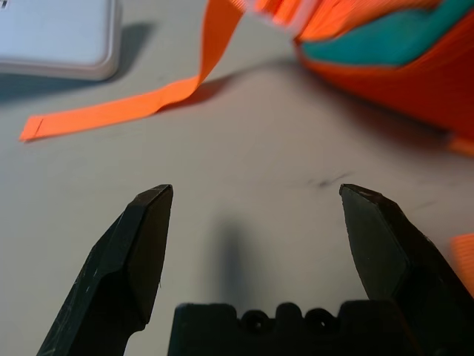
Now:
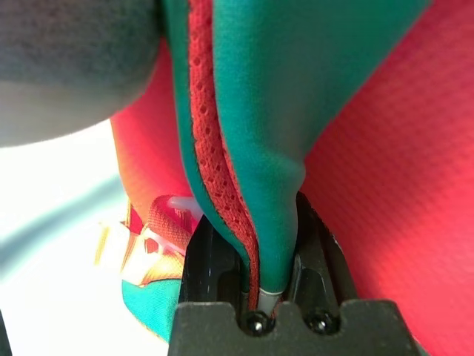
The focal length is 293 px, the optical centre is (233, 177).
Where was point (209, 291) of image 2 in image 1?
moved
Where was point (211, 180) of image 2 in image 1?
moved
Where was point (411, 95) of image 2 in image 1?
out of view
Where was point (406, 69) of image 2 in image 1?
out of view
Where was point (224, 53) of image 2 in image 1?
moved
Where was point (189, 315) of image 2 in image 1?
on the gripper
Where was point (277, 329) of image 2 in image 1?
on the gripper
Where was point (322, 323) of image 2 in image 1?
on the gripper
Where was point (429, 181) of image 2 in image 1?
out of view
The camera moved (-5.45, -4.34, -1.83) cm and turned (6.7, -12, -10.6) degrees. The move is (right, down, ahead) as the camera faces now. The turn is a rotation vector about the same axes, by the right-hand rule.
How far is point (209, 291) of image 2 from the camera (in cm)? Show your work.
In image 1: it moved, so can't triangulate
Depth by eye: about 7.3 cm
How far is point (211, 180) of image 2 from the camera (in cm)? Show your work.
In image 1: it moved, so can't triangulate
Depth by eye: about 7.5 cm
